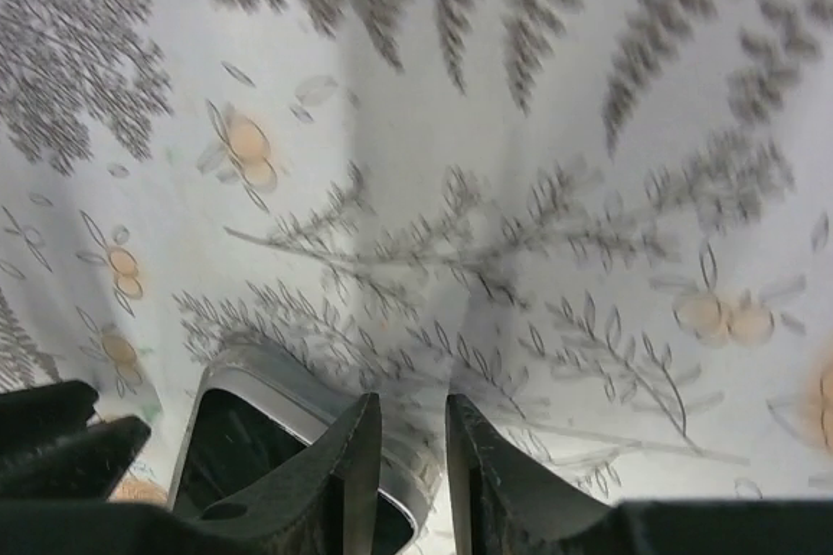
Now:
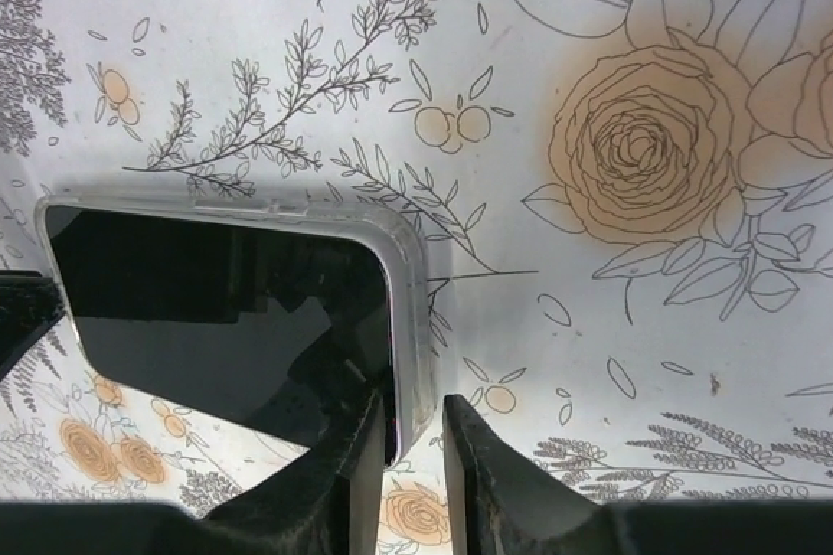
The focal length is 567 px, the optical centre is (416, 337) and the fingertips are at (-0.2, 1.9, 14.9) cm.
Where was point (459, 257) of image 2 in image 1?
[663, 429]
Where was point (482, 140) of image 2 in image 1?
[752, 342]
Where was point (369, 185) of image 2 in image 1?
[586, 342]
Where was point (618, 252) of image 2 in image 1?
out of view
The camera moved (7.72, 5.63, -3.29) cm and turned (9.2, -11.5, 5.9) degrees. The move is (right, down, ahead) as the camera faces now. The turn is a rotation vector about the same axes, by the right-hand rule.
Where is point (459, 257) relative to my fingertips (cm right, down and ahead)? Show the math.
Match in image 1: (663, 429)
Lens distortion: small
Without the rotation = (663, 429) rotated by (-9.2, 11.5, -5.9) degrees = (843, 507)
Disparity in x = 843 - 459 = 384 px
Pixels from centre = 843 - 416 = 427 px
Depth = (focal length * move right - pixels from centre * move ahead) / disparity = (567 * 7.72 - 427 * (-3.29)) / 384 = (4377.24 - (-1404.83)) / 384 = 5782.07 / 384 = 15.1 cm
Right of the camera = (x - centre x) * depth / focal length = (459 - 416) * 15.1 / 567 = 1.1 cm
Down from the camera = (y - centre y) * depth / focal length = (257 - 337) * 15.1 / 567 = -2.1 cm
From the fingertips = (right, down, depth) - fingertips = (1.1, -2.1, 15.1) - (-0.2, 1.9, 14.9) = (1.3, -4.0, 0.2) cm
Between the fingers? no
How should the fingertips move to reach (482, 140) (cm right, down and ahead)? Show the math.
Match in image 1: (752, 342)
Lens distortion: small
Without the rotation = (752, 342) rotated by (-9.2, 11.5, -5.9) degrees = (938, 395)
Disparity in x = 938 - 482 = 456 px
Pixels from centre = 938 - 416 = 522 px
Depth = (focal length * move right - pixels from centre * move ahead) / disparity = (567 * 7.72 - 522 * (-3.29)) / 456 = (4377.24 - (-1717.38)) / 456 = 6094.62 / 456 = 13.4 cm
Right of the camera = (x - centre x) * depth / focal length = (482 - 416) * 13.4 / 567 = 1.6 cm
Down from the camera = (y - centre y) * depth / focal length = (140 - 337) * 13.4 / 567 = -4.7 cm
From the fingertips = (right, down, depth) - fingertips = (1.6, -4.7, 13.4) - (-0.2, 1.9, 14.9) = (1.8, -6.6, -1.5) cm
Between the fingers? no
